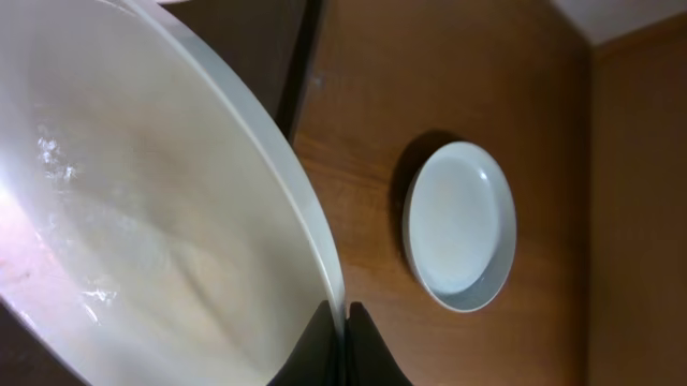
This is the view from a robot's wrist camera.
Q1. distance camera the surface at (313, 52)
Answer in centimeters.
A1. 31.2 cm

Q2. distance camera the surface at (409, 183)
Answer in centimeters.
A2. 36.3 cm

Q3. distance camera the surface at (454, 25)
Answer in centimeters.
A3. 43.2 cm

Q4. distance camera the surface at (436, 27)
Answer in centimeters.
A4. 41.2 cm

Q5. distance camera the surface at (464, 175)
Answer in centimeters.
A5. 41.2 cm

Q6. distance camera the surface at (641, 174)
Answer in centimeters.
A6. 55.6 cm

